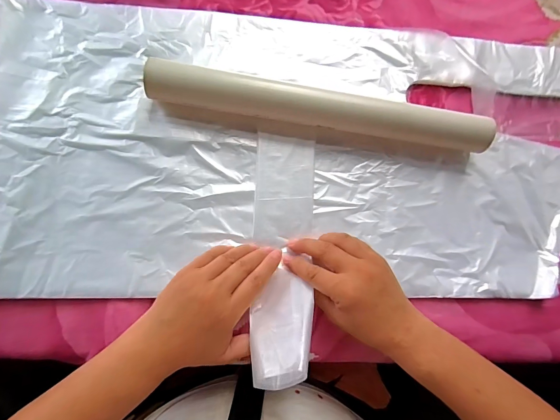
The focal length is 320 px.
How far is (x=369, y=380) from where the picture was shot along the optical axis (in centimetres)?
40.0

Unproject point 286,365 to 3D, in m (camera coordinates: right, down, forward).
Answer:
(0.005, 0.117, 0.239)

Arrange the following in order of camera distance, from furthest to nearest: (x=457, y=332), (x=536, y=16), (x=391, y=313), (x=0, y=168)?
(x=536, y=16), (x=457, y=332), (x=0, y=168), (x=391, y=313)

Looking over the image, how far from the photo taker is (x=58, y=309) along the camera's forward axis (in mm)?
306

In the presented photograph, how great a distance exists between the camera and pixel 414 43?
1.207ft

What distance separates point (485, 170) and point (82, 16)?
1.546 ft

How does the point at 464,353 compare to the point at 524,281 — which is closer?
the point at 464,353

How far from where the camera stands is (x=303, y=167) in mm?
343

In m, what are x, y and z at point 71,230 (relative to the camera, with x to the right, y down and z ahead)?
(-0.205, 0.020, 0.313)

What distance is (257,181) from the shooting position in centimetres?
33.7

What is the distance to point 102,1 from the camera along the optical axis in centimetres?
34.6

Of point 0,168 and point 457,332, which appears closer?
point 0,168

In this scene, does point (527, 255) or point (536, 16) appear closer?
point (527, 255)

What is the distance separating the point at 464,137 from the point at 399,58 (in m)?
0.12

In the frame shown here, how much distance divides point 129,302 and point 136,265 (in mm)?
37

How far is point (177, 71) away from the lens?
0.994 feet

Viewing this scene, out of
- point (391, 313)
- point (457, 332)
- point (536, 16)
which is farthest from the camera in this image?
point (536, 16)

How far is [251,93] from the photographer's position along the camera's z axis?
0.32 m

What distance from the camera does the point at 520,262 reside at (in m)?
0.35

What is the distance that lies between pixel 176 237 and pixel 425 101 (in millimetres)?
320

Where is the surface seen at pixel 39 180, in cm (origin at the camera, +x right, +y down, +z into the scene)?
(-23.8, -2.9, 31.5)

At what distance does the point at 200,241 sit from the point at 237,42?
22.2 centimetres

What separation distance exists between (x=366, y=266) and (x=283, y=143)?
0.508 ft
